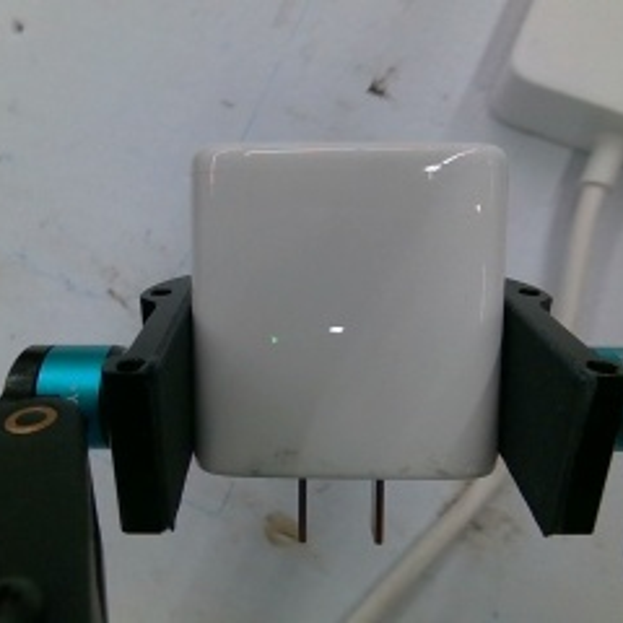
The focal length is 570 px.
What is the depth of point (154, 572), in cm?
20.0
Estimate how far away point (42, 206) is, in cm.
22.4
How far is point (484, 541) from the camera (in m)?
0.187
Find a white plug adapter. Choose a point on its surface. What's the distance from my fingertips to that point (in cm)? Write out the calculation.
Where the fingertips would meet: at (338, 321), depth ≈ 11.2 cm
White plug adapter: at (351, 232), depth ≈ 8.7 cm
Forward = object depth - fingertip depth = 8.7 - 11.2 = -2.5 cm
Right of the fingertips ≈ 0.0 cm
Down from the fingertips ≈ -1.4 cm
Straight-line distance = √(forward² + right² + down²) = √((-2.5)² + 0.0² + (-1.4)²) = 2.9 cm
